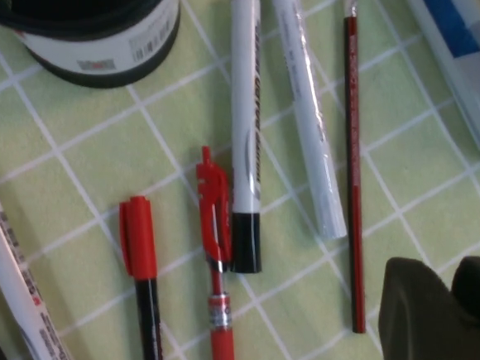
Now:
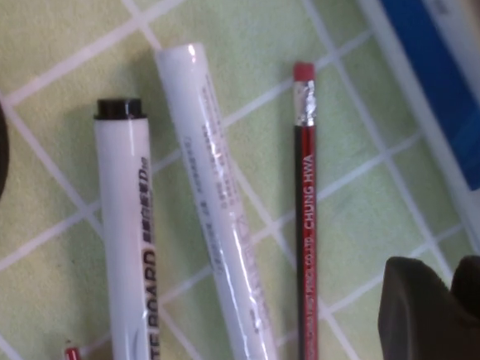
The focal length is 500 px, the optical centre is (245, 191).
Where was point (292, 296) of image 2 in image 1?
[342, 135]
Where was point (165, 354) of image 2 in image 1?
[259, 164]
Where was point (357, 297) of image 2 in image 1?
[385, 140]
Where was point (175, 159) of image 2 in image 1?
[272, 35]
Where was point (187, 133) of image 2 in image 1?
[284, 10]
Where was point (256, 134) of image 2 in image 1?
[321, 25]
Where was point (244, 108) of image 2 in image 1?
[314, 9]
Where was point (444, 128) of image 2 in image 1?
[436, 20]
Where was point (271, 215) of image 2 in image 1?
[329, 78]
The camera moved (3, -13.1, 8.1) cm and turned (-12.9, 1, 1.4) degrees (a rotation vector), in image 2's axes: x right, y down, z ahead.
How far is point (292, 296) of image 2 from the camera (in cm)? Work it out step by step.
In image 1: (342, 135)
Lens distortion: small
With the camera's turn undone = (342, 135) rotated by (12.9, -1, -1.4) degrees = (335, 14)
Parallax in y = 14 − 296 = -282 px
Pixels from centre = 14 − 191 = -177 px
Depth = (focal length × move down − pixels from centre × move ahead) ÷ parallax = (500 × (-13.1) − (-177) × 8.1) ÷ (-282) = (-6550 − (-1433.7)) ÷ (-282) = -5116.3 ÷ (-282) = 18.1 cm
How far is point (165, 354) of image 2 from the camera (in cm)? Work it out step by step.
In image 1: (259, 164)
Lens distortion: small
With the camera's turn undone = (259, 164) rotated by (12.9, -1, -1.4) degrees = (249, 48)
Parallax in y = 48 − 354 = -306 px
Pixels from centre = 48 − 191 = -143 px
Depth = (focal length × move down − pixels from centre × move ahead) ÷ parallax = (500 × (-13.1) − (-143) × 8.1) ÷ (-306) = (-6550 − (-1158.3)) ÷ (-306) = -5391.7 ÷ (-306) = 17.6 cm
